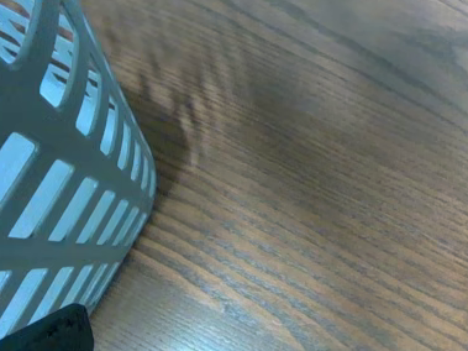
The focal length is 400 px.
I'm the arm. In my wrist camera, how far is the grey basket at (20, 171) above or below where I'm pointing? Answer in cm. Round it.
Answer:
3 centimetres up
